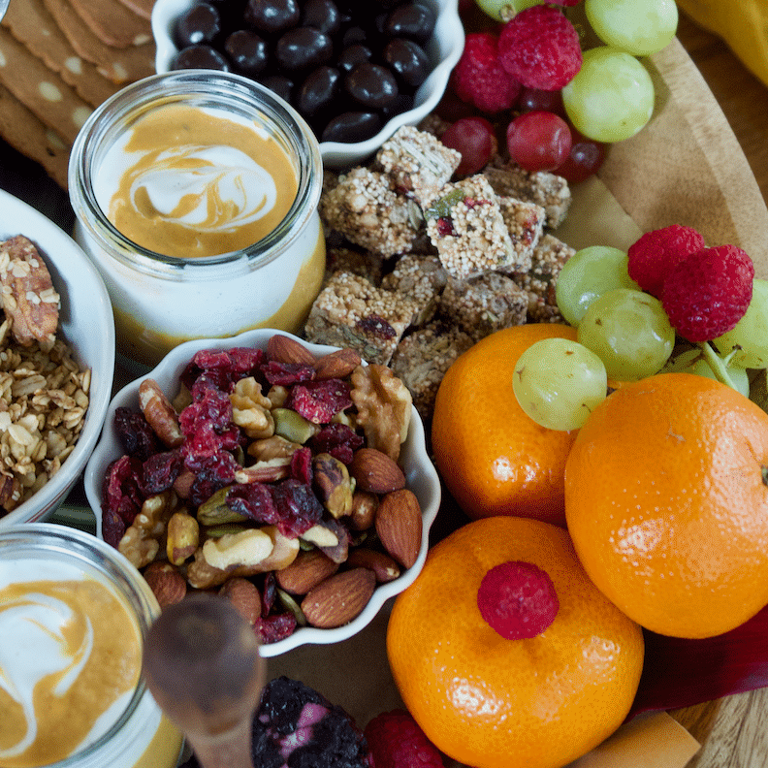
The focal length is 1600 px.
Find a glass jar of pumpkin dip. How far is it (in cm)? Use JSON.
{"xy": [199, 210], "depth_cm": 43.2}
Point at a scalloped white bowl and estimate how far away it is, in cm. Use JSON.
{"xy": [408, 464], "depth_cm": 42.7}
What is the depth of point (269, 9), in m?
0.48
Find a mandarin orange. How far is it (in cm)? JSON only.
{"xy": [684, 504], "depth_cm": 38.4}
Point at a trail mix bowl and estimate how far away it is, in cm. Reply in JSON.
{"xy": [267, 482], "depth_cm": 40.2}
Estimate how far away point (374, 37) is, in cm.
50.5
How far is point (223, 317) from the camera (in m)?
0.44
